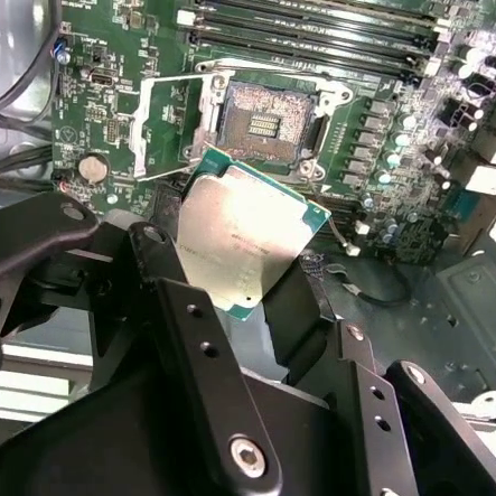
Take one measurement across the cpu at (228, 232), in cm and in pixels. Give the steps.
Real size ≈ 4.3 cm
Opposite edges: (180, 204), (288, 268)
Size in the image = √((288 - 180)² + (268 - 204)²) = 126 px
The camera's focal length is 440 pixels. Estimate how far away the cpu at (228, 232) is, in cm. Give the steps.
Depth = focal length × real size / size in the image = 440 × 4.3 / 126 = 15.0 cm
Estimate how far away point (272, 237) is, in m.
0.145
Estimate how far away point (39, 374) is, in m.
0.229
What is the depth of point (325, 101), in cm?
28.5
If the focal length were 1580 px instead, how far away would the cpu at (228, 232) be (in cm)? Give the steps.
Depth = focal length × real size / size in the image = 1580 × 4.3 / 126 = 53.9 cm
